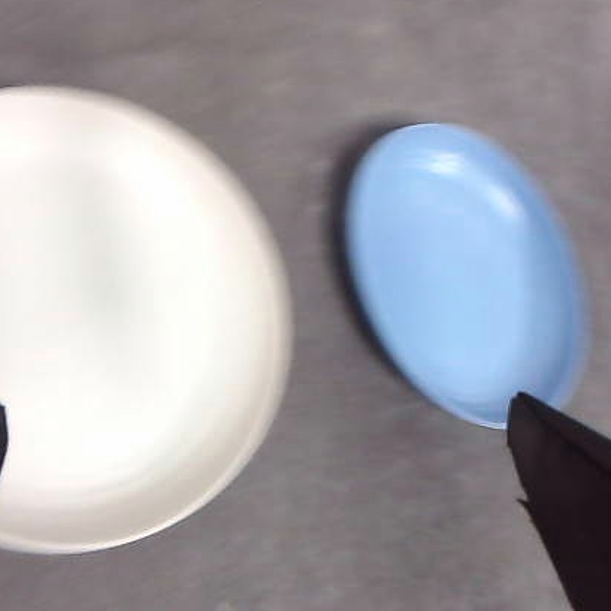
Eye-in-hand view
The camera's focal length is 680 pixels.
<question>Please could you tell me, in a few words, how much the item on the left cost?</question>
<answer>Can't tell from a photo.</answer>
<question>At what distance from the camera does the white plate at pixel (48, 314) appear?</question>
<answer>30.8 centimetres.</answer>
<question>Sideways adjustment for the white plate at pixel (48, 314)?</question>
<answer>9.7 centimetres to the left.</answer>
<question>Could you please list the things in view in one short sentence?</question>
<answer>A round white dish, an oval blue dish and dark gripper tips are in view over a grey surface.</answer>
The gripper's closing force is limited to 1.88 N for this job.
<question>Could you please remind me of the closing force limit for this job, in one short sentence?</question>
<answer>The closing force limit is 1.88 N.</answer>
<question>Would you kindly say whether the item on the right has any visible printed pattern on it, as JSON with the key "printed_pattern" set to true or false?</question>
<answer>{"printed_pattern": false}</answer>
